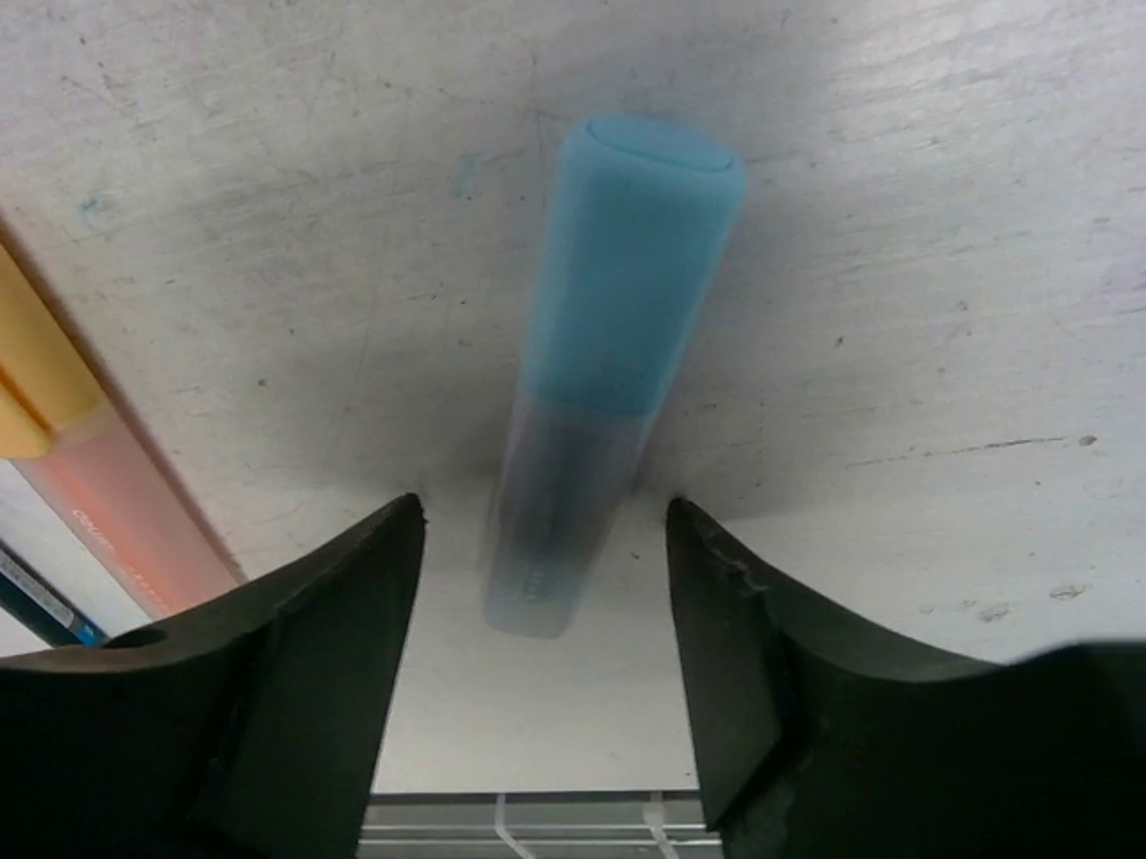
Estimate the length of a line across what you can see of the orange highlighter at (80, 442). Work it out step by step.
Real size: about 2.3 cm
Opposite edges: (27, 480), (120, 415)
Size in the image = sqrt((120 - 27)^2 + (480 - 415)^2) = 113 px
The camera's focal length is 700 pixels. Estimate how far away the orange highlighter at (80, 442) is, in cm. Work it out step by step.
Depth = focal length * real size / size in the image = 700 * 2.3 / 113 = 14.2 cm
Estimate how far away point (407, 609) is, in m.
0.14
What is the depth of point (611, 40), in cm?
8.9
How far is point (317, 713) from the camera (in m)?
0.09
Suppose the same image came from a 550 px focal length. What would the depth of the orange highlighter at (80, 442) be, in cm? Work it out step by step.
Depth = focal length * real size / size in the image = 550 * 2.3 / 113 = 11.2 cm
